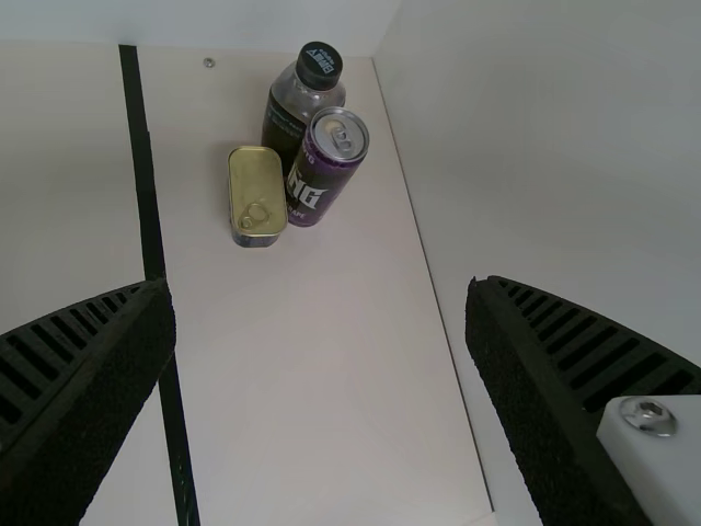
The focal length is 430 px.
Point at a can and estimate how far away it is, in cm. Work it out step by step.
Location: (332, 152)
Opposite edges: (296, 155), (347, 180)
Size in the image = √((347 − 296)² + (180 − 155)²) = 57 px
Real size ≈ 5.2 cm
Depth = focal length × real size ÷ size in the image = 430 × 5.2 ÷ 57 = 39.2 cm
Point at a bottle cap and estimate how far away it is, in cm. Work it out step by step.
Location: (320, 65)
Opposite edges: (311, 88), (326, 44)
Size in the image = √((326 − 311)² + (88 − 44)²) = 46 px
Real size ≈ 4.0 cm
Depth = focal length × real size ÷ size in the image = 430 × 4.0 ÷ 46 = 37.4 cm
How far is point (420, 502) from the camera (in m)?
0.451
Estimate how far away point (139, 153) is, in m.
0.463
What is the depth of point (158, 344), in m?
0.099
